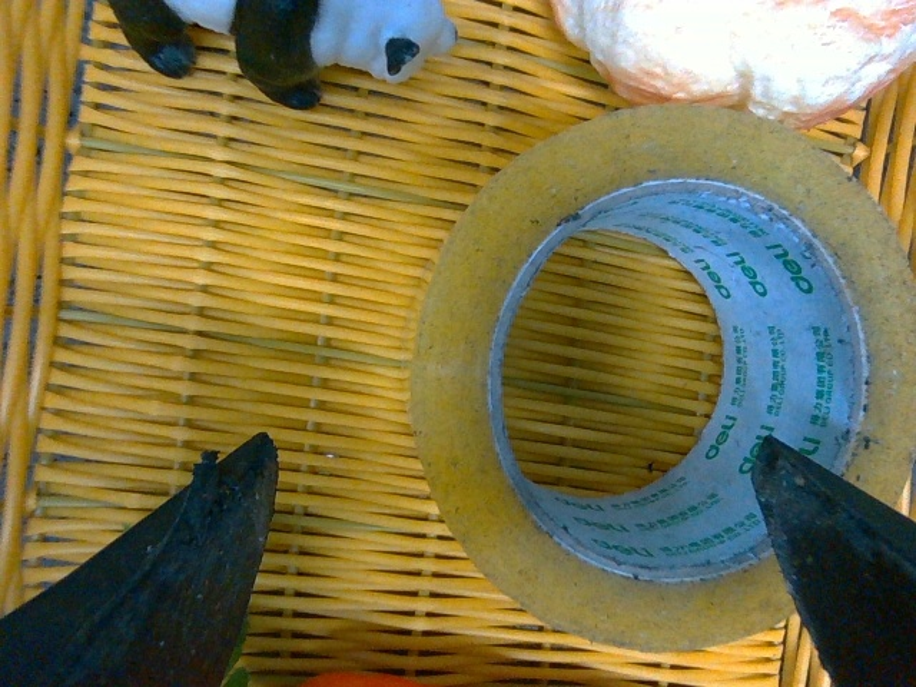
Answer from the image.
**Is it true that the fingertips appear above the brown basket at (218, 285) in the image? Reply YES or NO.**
NO

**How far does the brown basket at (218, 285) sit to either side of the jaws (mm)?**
left 72

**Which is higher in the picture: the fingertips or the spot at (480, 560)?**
the fingertips

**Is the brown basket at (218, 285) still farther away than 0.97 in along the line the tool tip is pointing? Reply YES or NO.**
YES

